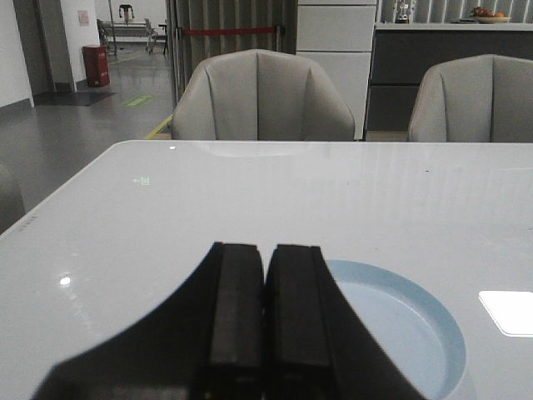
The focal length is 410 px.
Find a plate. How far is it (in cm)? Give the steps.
Pixel: (409, 325)
Endpoints: (365, 264), (458, 384)
Size in pixels = sqrt((458 - 365)**2 + (384 - 264)**2) = 152 px
True size ~ 13.6 cm
Depth = focal length * true size / size in pixels = 410 * 13.6 / 152 = 36.7 cm
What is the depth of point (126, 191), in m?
0.650
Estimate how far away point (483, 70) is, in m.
1.060
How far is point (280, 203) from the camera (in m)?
0.606
